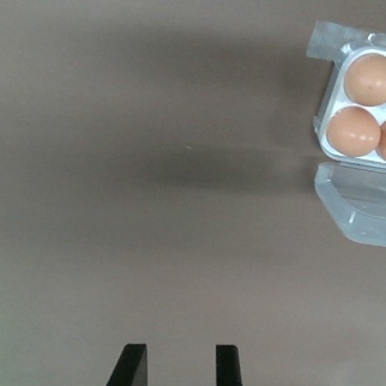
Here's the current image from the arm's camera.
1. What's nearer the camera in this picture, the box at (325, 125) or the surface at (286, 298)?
the box at (325, 125)
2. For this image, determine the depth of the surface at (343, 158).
about 402 mm
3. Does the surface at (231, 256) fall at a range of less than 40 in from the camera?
yes
